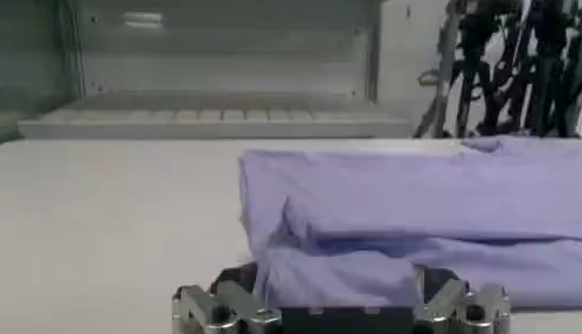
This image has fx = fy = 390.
What's the distance to the point at (28, 68) from the camera position? -> The distance between the lens and the point at (28, 68) is 87.7 centimeters.
Depth-wise, which is further back, the point at (26, 42) or the point at (378, 74)? -> Out of the point at (26, 42) and the point at (378, 74), the one further from the camera is the point at (378, 74).
Depth reading at the point at (16, 28)? -> Looking through the camera, the point at (16, 28) is about 85.0 centimeters away.
Depth to the point at (105, 22), please. -> The camera is separated from the point at (105, 22) by 94.6 centimeters.
What's the distance to the point at (103, 19) from the camera position? -> The distance from the camera to the point at (103, 19) comes out to 94.3 centimeters.
Give me the range from the camera to the point at (166, 6). -> The distance between the lens and the point at (166, 6) is 94.3 centimeters.
